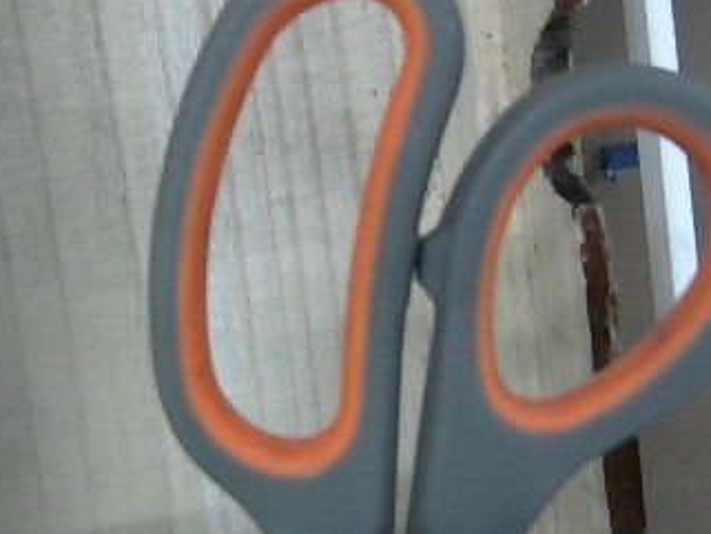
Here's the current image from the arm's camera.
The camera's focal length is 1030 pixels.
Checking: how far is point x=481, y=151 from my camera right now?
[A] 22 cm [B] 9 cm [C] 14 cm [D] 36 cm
C
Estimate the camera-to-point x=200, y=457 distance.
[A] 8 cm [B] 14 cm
B
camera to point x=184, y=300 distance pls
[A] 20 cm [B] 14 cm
B
